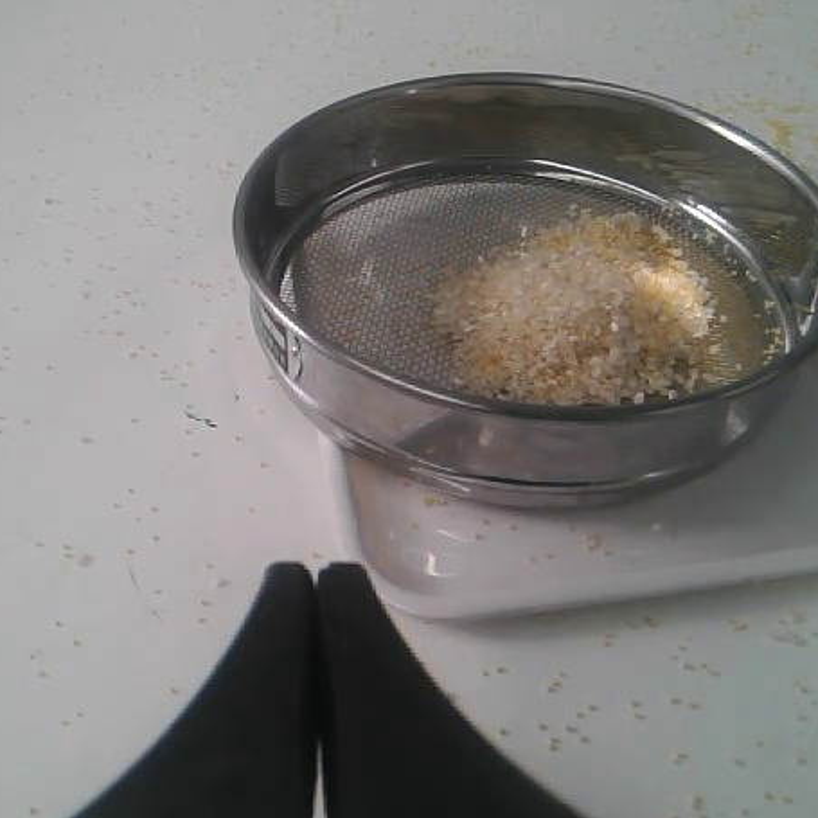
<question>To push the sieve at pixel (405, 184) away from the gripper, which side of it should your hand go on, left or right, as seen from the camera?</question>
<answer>left</answer>
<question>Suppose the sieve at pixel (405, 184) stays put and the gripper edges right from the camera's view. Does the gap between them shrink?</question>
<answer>yes</answer>
